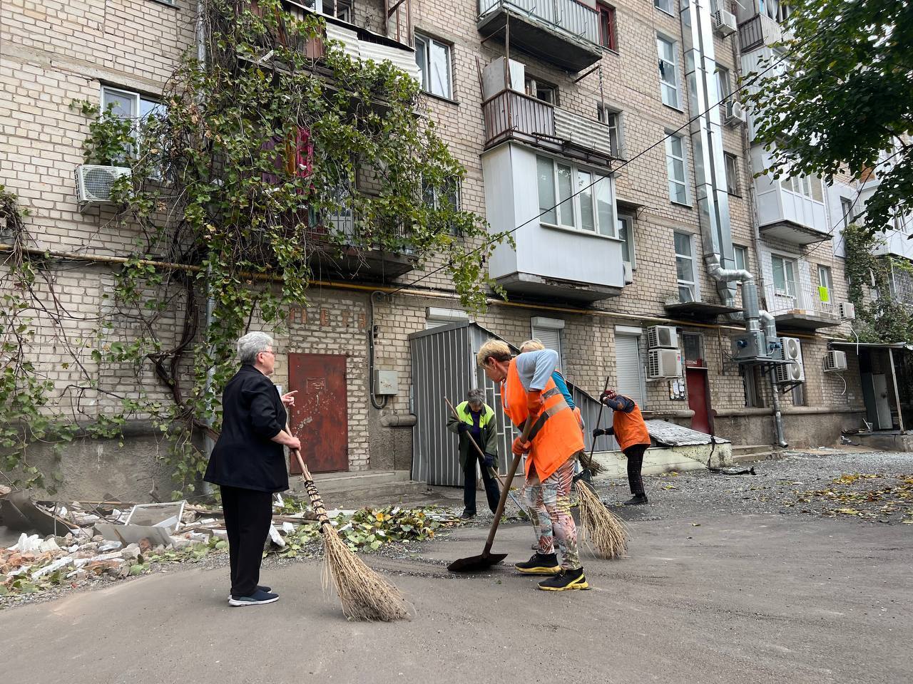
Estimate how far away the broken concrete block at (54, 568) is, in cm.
549.6
